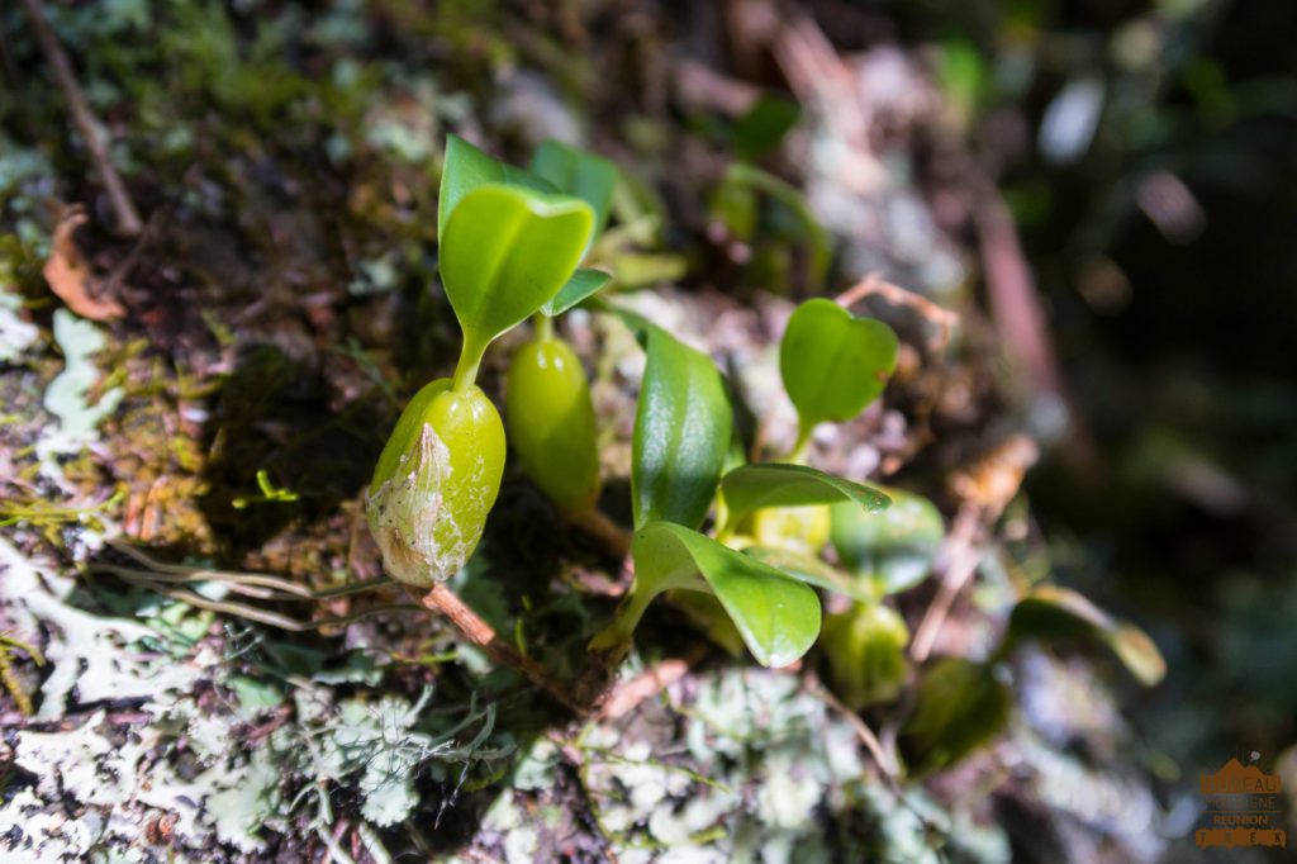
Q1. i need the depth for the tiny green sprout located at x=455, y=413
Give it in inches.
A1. 3.2 inches.

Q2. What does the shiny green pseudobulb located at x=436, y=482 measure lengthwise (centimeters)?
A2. 1.5 centimeters.

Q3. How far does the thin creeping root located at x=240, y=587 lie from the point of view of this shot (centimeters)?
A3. 9.3 centimeters.

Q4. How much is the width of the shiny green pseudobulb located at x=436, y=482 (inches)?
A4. 0.3 inches.

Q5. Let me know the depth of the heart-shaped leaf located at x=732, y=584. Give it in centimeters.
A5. 7.5 centimeters.

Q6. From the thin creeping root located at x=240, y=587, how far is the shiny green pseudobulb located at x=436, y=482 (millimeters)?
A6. 24 millimeters.

